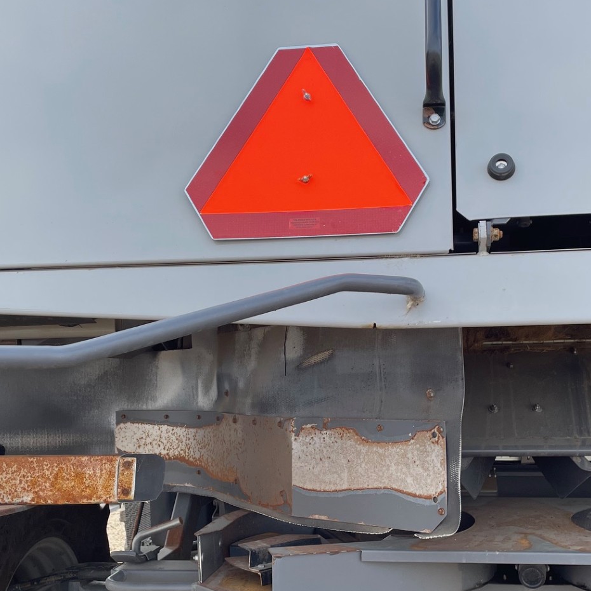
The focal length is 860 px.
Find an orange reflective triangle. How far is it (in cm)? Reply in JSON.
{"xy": [305, 155], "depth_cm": 148.9}
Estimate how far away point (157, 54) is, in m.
1.539
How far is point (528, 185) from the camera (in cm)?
143.6
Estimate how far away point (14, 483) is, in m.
1.572
